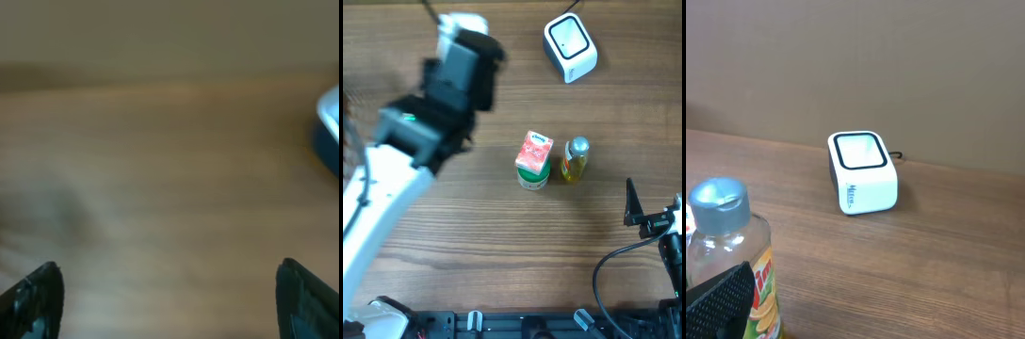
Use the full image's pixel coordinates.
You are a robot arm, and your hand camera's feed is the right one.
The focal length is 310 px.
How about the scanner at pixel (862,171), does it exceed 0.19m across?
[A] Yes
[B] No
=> [B] No
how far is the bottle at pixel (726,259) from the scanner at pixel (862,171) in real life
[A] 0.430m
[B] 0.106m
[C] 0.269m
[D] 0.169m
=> [C] 0.269m
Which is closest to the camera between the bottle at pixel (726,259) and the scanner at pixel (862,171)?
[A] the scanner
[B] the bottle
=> [B] the bottle
